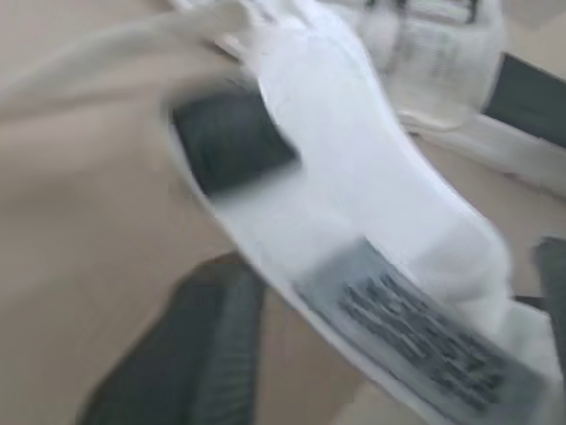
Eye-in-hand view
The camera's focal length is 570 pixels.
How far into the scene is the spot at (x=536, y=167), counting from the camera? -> 25.6 cm
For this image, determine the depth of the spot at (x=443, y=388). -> 8.0 cm
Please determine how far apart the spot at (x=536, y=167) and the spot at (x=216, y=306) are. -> 22.2 cm
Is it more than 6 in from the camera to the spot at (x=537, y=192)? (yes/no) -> Yes
